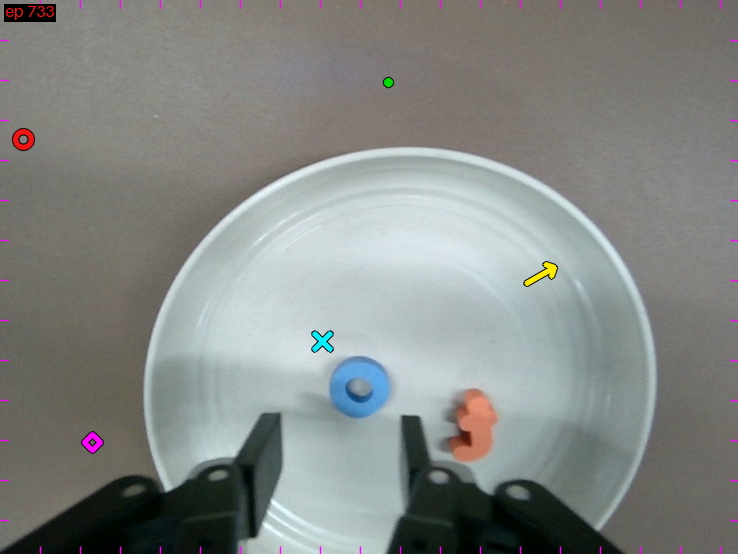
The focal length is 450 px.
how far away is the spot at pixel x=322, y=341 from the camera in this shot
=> Roughly 187 millimetres
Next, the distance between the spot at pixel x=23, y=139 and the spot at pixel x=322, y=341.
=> Roughly 142 millimetres
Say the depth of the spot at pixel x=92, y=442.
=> Roughly 197 millimetres
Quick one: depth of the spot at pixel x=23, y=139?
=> Roughly 173 millimetres
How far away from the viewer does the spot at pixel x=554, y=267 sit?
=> Roughly 179 millimetres
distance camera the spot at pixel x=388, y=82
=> Roughly 174 millimetres
